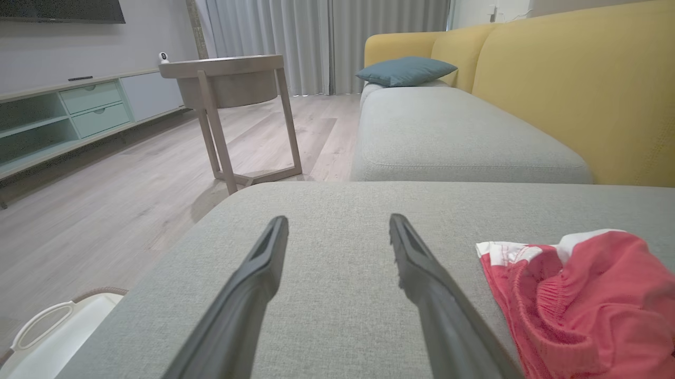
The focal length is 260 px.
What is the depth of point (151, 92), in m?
2.091
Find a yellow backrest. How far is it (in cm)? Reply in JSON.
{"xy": [575, 70], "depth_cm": 67.8}
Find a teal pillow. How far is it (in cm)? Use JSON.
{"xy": [408, 71], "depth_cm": 154.2}
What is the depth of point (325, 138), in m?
1.887
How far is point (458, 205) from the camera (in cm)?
36.4
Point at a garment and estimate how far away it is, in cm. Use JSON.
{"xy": [584, 288], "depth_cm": 18.3}
